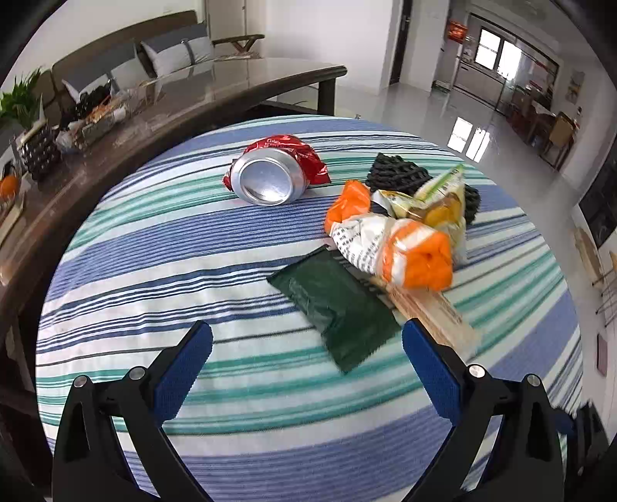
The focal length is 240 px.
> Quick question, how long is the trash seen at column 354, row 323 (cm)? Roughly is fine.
8 cm.
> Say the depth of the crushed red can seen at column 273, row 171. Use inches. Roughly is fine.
7 in.
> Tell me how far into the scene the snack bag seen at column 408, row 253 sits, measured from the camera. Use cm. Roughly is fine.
13 cm.
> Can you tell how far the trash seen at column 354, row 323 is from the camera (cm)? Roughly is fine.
14 cm.
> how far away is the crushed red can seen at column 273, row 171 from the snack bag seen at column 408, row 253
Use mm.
121 mm.
